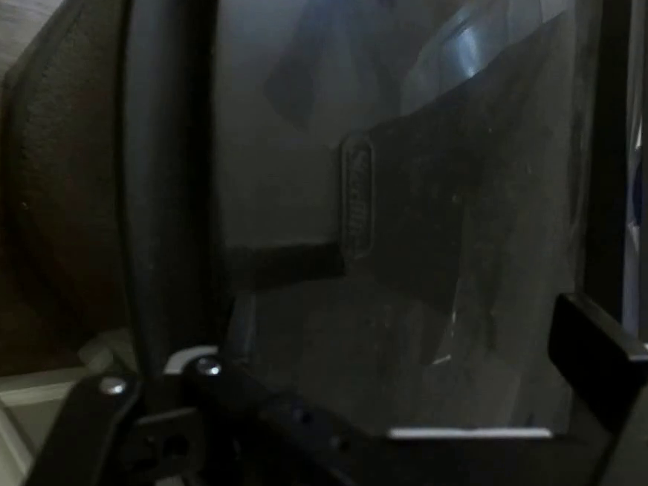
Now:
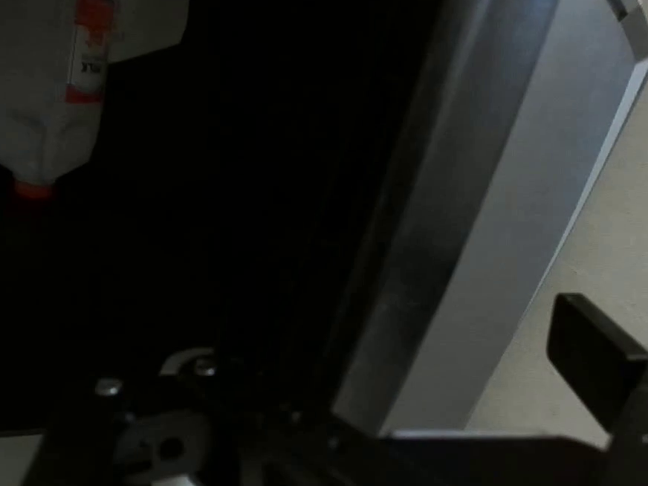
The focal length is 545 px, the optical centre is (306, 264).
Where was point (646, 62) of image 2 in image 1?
out of view
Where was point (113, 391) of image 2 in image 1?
on the gripper
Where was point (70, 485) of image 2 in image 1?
on the gripper
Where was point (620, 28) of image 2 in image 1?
out of view
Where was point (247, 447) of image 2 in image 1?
on the gripper
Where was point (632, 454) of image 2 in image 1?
on the gripper
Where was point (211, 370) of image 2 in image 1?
on the gripper
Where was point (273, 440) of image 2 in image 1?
on the gripper
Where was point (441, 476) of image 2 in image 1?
on the gripper
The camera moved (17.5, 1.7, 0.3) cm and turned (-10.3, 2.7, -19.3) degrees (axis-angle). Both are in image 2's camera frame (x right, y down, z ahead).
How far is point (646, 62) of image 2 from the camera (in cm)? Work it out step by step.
In image 1: out of view, so can't triangulate
Estimated depth ≈ 47.9 cm
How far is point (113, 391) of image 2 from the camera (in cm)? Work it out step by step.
In image 1: it moves with the camera, so can't triangulate
Estimated depth ≈ 10.5 cm
